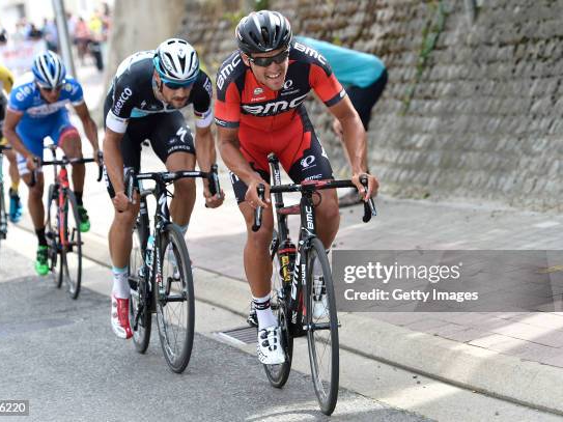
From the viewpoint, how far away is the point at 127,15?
131 feet

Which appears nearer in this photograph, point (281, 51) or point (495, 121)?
point (281, 51)

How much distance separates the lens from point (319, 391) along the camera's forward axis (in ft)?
33.8

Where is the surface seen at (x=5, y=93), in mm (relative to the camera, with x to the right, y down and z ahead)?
(-3011, -1279, 21365)

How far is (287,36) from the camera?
32.7 ft

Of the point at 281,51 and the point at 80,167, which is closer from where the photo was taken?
the point at 281,51

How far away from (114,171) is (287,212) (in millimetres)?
2058

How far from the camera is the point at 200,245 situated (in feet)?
63.0

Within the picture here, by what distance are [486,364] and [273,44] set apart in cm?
214

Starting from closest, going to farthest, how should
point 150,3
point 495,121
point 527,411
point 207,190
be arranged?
1. point 527,411
2. point 207,190
3. point 495,121
4. point 150,3

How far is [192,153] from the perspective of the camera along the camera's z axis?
13412 millimetres

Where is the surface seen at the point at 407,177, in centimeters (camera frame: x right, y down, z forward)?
(147, -39, 2277)

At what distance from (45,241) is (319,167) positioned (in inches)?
287

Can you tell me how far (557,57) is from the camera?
20.0 m

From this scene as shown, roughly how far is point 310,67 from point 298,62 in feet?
0.25

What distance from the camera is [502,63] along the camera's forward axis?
2134 centimetres

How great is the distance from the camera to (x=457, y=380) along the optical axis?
10.6m

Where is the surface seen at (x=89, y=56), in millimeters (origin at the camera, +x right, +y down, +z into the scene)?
(-6902, -5559, 70414)

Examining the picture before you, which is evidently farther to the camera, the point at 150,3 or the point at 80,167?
the point at 150,3

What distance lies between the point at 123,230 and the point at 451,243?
421 cm

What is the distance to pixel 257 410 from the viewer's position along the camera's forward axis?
10.5m

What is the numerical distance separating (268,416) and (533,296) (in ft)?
10.1

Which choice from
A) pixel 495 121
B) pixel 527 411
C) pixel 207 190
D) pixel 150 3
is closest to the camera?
pixel 527 411
